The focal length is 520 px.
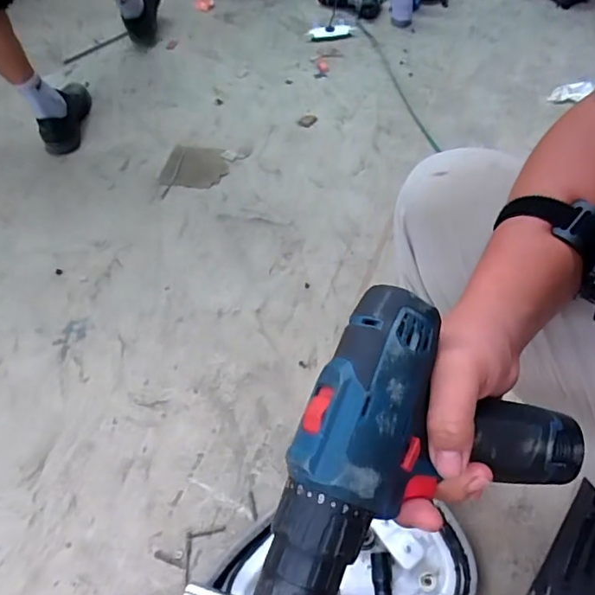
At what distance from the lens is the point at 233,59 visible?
50.83 inches

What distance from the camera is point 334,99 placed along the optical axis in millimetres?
1247

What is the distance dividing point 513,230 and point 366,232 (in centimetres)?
72.4

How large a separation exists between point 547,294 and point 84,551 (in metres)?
0.760

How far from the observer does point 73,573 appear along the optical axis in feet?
2.575

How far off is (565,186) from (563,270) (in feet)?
0.221

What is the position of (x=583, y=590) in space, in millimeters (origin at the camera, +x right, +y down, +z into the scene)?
(303, 310, 520)

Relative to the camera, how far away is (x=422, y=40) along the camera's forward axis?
1.330 m

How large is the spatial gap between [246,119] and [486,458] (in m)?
1.091

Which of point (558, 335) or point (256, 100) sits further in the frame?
point (256, 100)

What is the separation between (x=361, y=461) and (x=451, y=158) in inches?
12.74

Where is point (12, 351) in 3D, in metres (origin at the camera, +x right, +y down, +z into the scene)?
(-0.502, 0.095, 0.997)

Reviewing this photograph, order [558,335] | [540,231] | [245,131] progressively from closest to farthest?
[540,231] < [558,335] < [245,131]

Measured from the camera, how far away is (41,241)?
1.112 metres

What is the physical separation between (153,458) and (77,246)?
0.479 meters

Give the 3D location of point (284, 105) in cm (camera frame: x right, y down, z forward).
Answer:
(-2.7, -45.9, 124.1)

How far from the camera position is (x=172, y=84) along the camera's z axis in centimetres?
125.3

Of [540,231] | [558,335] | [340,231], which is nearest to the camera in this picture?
[540,231]

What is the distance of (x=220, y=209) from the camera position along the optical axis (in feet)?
3.743

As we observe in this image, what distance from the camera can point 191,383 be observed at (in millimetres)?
935

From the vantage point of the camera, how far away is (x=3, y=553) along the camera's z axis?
809mm

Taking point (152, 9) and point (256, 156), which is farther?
point (152, 9)
